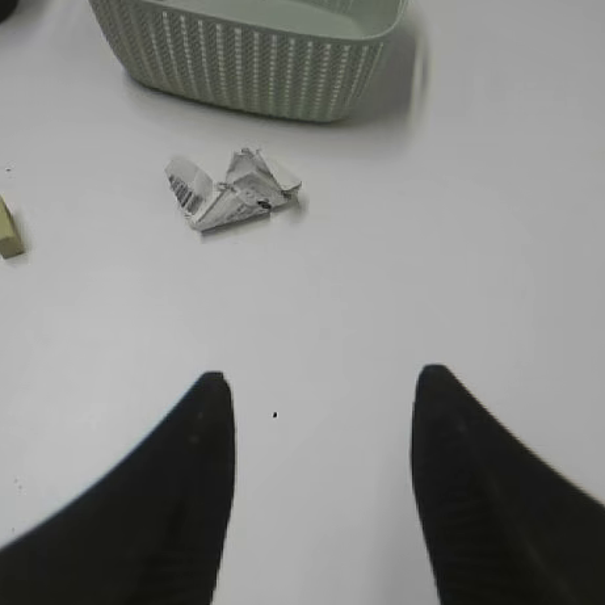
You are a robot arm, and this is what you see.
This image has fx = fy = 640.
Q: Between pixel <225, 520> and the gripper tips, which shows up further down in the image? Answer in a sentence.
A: Pixel <225, 520> is further down in the image.
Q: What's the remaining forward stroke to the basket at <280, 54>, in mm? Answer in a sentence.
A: In the pointing direction, the distance still to close between the jaws and the basket at <280, 54> is 319 millimeters.
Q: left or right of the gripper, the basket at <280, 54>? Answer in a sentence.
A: The basket at <280, 54> lies to the gripper's left.
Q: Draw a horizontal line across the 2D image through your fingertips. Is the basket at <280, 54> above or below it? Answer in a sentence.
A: The basket at <280, 54> appears above the fingertips in the 2D image.
